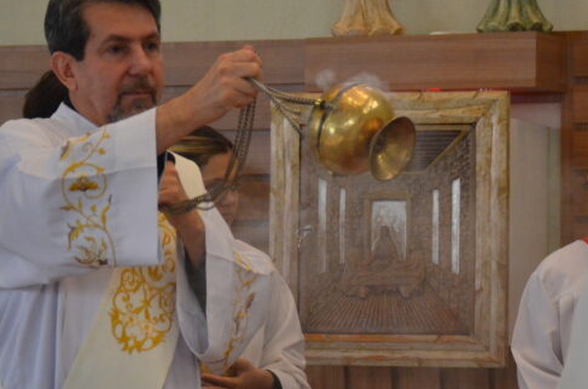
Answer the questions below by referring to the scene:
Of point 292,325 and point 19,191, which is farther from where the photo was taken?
point 292,325

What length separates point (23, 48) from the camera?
5885mm

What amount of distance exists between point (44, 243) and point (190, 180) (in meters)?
0.56

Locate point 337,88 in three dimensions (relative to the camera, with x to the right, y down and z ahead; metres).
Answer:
(0.08, -0.20, 2.92)

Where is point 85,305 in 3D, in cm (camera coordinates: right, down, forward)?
(-41, 22, 305)

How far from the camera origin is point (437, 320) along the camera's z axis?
16.0 feet

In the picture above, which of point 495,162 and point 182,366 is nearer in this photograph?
point 182,366

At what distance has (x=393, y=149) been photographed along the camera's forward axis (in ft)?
9.82

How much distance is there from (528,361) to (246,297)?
1.45 metres

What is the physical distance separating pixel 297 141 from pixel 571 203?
976mm

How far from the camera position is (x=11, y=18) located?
5.99m

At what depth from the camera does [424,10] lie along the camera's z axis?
550 cm

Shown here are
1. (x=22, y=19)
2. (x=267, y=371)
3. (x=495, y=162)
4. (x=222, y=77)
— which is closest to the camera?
(x=222, y=77)

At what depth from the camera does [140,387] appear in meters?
3.01

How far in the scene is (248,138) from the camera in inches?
122

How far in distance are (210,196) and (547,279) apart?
6.11 ft

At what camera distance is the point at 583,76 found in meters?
5.24

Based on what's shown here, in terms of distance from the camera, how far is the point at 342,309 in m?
4.97

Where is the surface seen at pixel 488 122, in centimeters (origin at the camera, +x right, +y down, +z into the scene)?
(62, -23, 485)

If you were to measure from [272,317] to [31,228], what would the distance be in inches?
47.5

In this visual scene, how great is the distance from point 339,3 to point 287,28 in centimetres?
22

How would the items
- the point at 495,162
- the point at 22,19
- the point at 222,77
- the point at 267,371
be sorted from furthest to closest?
the point at 22,19 > the point at 495,162 > the point at 267,371 > the point at 222,77

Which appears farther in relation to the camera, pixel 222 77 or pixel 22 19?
pixel 22 19
